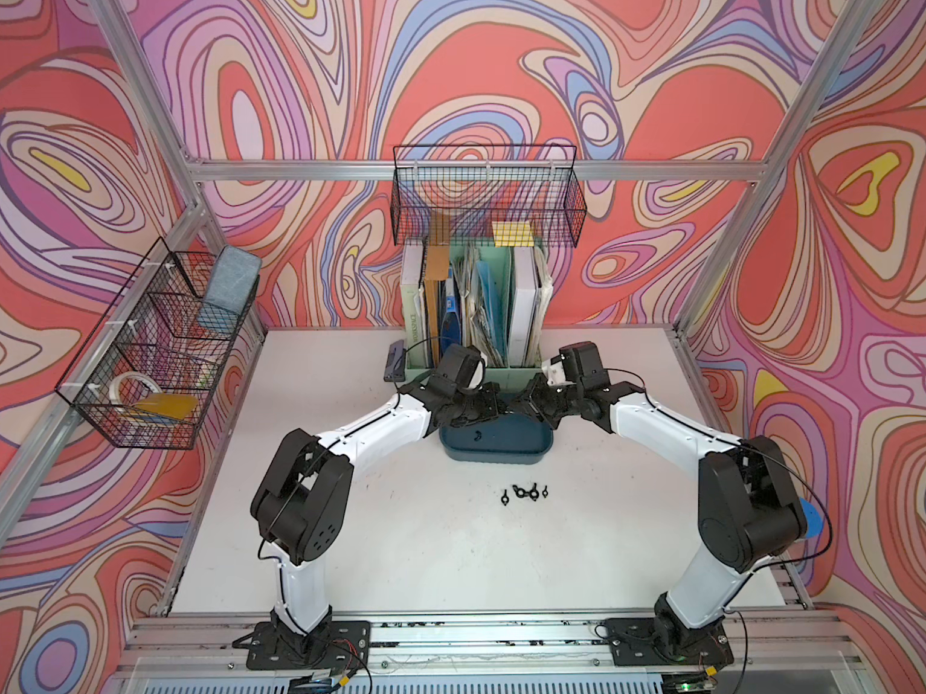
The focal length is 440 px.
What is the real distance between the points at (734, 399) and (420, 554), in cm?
81.1
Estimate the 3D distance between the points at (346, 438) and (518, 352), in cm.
62.5
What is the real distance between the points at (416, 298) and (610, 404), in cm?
45.1
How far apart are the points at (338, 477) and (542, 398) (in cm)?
44.7
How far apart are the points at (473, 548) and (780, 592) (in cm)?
56.4
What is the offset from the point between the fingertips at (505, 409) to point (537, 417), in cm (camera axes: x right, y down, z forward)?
5.6, 1.2, -5.3
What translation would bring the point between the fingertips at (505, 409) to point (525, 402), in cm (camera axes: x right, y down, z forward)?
2.6, -2.0, -8.5
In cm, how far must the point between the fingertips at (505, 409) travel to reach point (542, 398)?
10.3
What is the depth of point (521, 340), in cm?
104.5
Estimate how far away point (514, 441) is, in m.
0.996
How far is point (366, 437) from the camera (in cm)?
55.4
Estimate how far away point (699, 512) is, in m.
0.522
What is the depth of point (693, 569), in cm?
59.4
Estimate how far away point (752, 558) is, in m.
0.479
